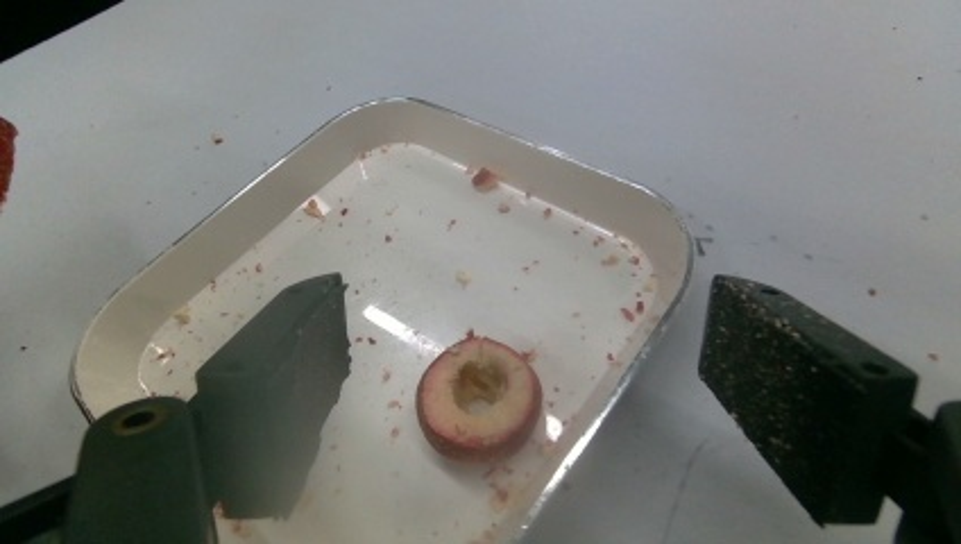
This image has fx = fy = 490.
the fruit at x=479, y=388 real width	3 cm
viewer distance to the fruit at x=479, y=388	12 cm
